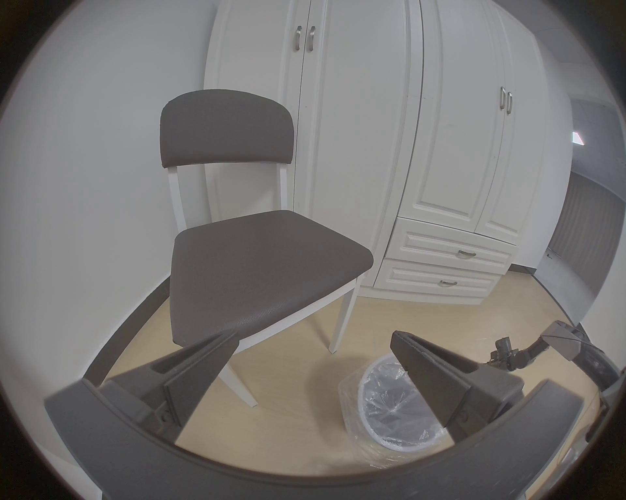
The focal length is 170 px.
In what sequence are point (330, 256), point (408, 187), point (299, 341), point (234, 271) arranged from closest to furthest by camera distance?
point (234, 271), point (330, 256), point (408, 187), point (299, 341)

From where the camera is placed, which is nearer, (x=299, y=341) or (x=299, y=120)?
(x=299, y=120)

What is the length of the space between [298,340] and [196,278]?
499mm

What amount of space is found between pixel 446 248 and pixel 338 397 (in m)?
0.719

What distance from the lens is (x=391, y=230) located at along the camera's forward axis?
633mm

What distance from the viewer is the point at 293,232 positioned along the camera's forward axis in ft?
1.340

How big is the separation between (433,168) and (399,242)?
0.315 m

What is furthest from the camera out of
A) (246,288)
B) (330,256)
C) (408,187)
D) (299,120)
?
(408,187)

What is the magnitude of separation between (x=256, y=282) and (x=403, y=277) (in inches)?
28.13

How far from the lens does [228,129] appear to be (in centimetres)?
35.3

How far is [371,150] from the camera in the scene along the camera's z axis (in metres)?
0.500

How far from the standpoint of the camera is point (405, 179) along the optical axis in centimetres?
52.8

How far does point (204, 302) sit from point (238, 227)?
25.6cm

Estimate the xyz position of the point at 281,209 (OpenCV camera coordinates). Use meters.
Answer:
(-0.110, -0.147, 0.582)

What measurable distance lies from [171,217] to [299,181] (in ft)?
2.141

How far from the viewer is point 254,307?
8.10 inches

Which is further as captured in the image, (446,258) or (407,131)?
(446,258)

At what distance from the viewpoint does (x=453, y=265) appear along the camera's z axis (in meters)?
0.650

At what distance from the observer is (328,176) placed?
567 mm

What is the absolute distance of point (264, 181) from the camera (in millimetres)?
597

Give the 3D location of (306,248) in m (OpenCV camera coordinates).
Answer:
(-0.013, -0.005, 0.347)

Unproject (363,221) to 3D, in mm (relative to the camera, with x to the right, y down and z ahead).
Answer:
(193, -114, 632)
